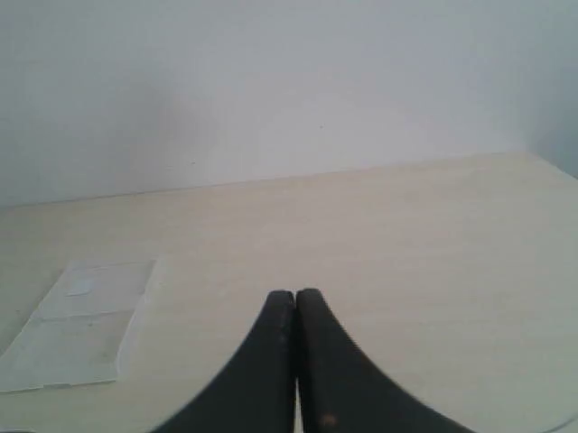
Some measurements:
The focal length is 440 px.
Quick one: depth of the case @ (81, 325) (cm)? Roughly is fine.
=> 45 centimetres.
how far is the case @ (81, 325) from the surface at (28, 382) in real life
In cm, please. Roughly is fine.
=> 7 centimetres.
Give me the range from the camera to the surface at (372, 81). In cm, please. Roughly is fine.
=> 66 centimetres.
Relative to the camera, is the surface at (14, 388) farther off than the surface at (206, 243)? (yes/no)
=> No.
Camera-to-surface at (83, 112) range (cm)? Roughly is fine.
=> 67 centimetres.
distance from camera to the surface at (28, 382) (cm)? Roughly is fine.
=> 39 centimetres.
